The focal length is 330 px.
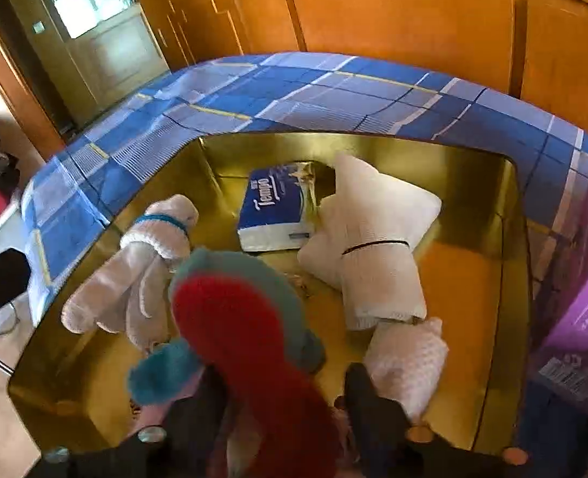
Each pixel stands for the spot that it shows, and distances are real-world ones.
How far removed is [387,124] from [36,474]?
0.361 metres

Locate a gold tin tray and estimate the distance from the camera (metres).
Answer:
[509, 229], 0.181 metres

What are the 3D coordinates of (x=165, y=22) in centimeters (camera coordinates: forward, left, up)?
(139.8, 65.6, 117.4)

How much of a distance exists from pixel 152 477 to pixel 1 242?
1411 millimetres

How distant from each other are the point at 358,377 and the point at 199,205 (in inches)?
9.53

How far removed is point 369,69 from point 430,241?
327 mm

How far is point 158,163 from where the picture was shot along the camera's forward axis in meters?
0.384

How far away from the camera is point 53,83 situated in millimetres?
2243

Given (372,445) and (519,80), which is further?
(519,80)

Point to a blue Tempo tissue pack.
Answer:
(276, 213)

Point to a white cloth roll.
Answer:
(374, 251)

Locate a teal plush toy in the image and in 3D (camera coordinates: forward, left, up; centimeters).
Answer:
(249,327), at (11.1, 1.5, -3.0)

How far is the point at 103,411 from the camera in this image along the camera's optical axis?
18.3cm

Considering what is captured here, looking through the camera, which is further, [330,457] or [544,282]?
[544,282]

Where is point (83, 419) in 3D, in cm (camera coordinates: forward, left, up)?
(18.0, 15.5, -12.7)

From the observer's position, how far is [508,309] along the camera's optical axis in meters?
0.149

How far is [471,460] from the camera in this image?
58 millimetres

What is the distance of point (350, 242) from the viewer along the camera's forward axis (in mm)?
175

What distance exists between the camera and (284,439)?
0.102 m

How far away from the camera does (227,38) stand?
1217 mm

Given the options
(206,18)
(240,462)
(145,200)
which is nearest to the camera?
(240,462)
